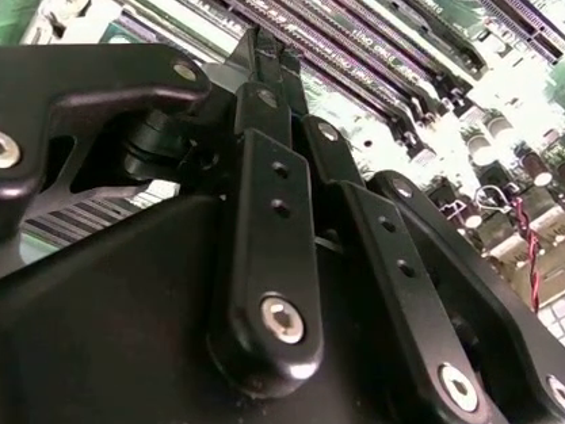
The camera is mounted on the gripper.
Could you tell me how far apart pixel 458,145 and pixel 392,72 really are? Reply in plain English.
It's about 45 millimeters.
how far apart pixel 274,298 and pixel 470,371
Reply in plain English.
roughly 34 millimeters
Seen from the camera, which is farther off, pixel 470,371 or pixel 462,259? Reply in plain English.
Farther: pixel 462,259
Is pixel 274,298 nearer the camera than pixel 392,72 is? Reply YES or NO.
YES
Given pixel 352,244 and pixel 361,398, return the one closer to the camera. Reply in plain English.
That's pixel 361,398.
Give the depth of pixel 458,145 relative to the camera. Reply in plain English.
About 207 millimeters.
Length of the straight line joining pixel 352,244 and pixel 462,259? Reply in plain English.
roughly 30 millimeters
